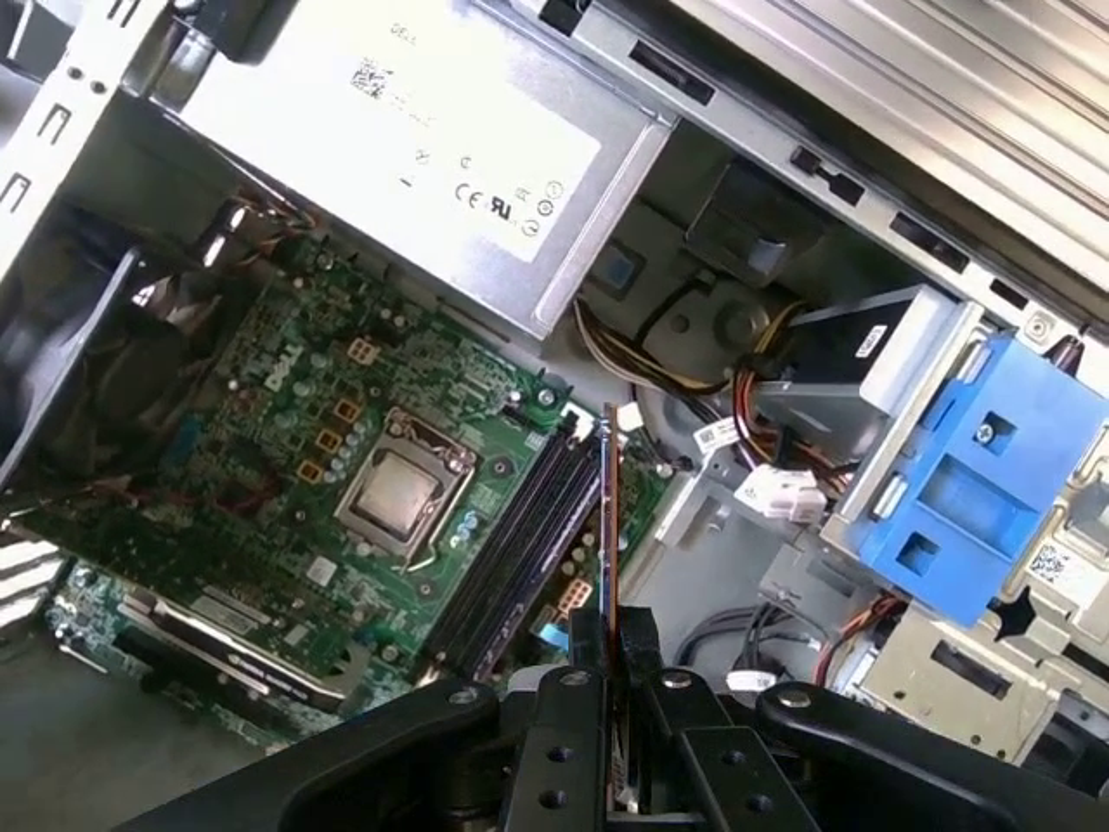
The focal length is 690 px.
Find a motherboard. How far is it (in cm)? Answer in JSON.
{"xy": [359, 524], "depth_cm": 35.0}
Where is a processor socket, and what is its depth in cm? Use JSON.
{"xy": [413, 475], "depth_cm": 35.0}
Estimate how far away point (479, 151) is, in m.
0.207
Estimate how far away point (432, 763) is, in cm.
10.0
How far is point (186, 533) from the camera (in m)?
0.341
